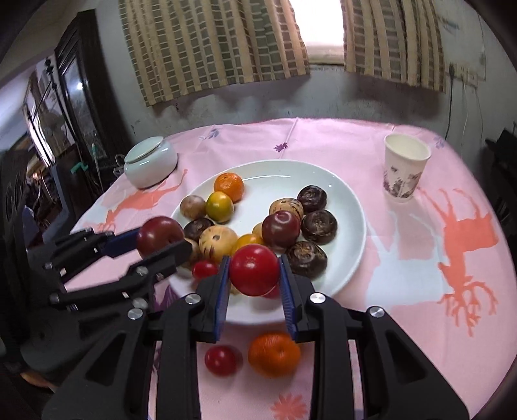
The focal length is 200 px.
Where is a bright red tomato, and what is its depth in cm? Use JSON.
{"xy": [254, 270], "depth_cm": 10.3}
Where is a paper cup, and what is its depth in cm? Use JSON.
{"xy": [406, 168], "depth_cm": 19.3}
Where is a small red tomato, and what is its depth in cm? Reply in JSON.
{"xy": [222, 359], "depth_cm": 13.6}
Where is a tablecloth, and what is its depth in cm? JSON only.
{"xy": [404, 275], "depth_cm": 16.5}
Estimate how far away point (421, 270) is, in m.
0.159
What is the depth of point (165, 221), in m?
0.137
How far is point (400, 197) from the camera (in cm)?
23.0
